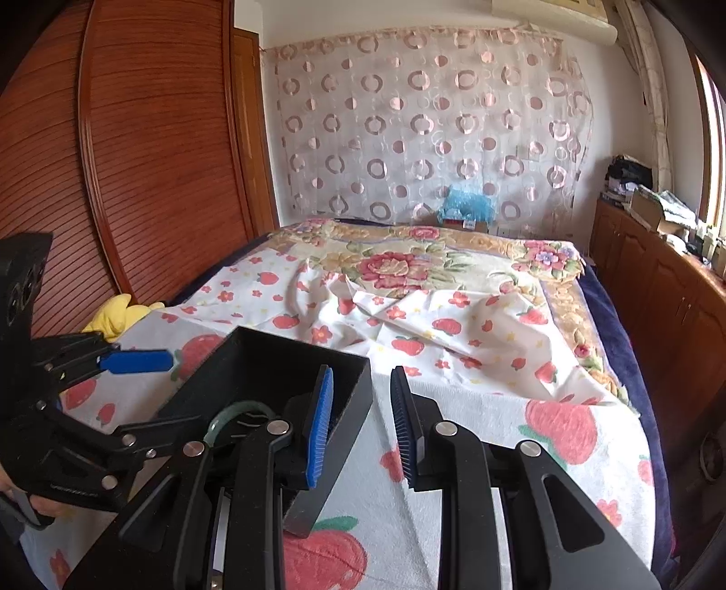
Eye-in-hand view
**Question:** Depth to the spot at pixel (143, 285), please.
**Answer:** 742 mm

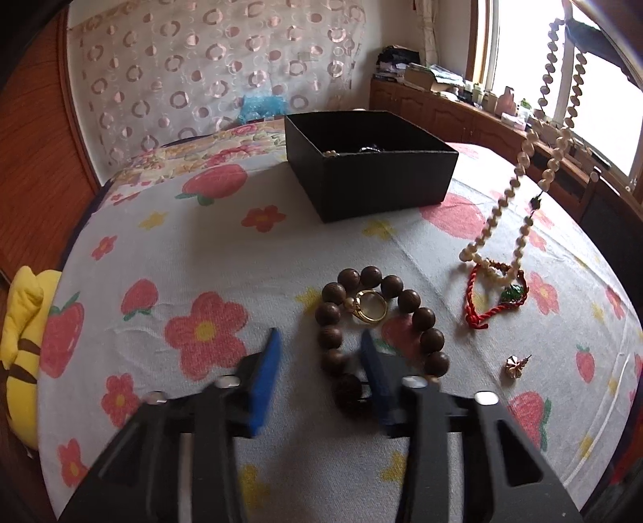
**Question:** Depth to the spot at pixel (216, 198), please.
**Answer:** 217 mm

